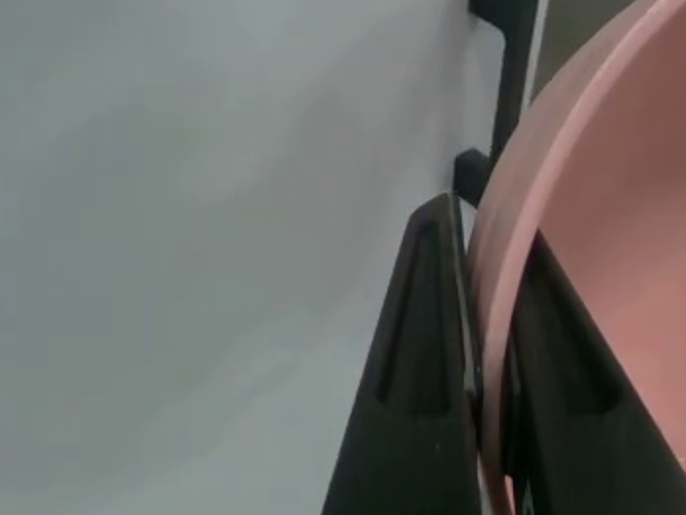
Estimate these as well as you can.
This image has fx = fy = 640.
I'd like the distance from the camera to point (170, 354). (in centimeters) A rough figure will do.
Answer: 21cm
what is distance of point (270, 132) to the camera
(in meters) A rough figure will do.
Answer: 0.18m
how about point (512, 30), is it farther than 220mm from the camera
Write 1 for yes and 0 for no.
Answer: 0
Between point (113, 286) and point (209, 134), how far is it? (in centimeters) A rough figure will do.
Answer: 5cm
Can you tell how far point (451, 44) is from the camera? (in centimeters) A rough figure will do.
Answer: 19cm
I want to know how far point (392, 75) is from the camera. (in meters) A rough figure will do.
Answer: 0.19m
